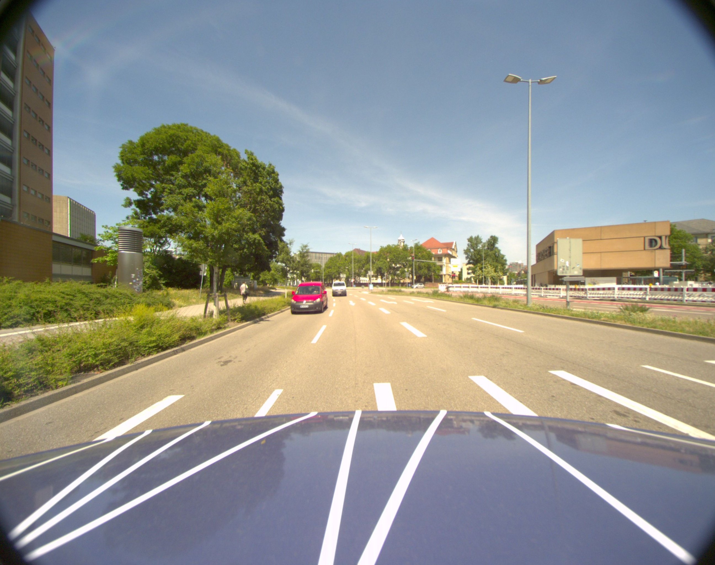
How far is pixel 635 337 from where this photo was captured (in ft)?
22.3

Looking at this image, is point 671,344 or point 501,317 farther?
point 501,317

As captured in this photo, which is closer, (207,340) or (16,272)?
(207,340)

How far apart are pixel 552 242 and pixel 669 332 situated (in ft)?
96.5

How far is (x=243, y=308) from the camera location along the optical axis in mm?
12017

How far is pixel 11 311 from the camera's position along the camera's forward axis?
8404 mm

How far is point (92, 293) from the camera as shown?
10758 millimetres

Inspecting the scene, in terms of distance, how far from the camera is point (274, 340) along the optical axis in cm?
785

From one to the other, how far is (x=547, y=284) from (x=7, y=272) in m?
47.6

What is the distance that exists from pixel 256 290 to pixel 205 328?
33.2 m

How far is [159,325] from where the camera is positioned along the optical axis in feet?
21.4

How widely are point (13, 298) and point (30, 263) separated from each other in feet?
35.5

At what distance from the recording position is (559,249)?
10809 millimetres

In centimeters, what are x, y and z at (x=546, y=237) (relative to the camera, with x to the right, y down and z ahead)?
(2535, -639, 3389)

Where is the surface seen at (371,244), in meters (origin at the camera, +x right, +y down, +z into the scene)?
(2.31, -7.63, 47.40)

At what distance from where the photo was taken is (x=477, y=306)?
1583cm

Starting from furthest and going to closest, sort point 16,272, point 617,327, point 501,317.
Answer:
1. point 16,272
2. point 501,317
3. point 617,327

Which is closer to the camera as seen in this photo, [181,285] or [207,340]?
[207,340]

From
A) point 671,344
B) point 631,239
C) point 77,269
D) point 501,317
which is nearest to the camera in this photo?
point 671,344

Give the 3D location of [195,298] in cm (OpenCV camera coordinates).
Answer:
(-1206, 101, 1852)

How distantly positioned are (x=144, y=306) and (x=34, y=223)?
42.3 meters

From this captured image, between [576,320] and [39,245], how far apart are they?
29773 mm

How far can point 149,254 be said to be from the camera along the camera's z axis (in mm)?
16303
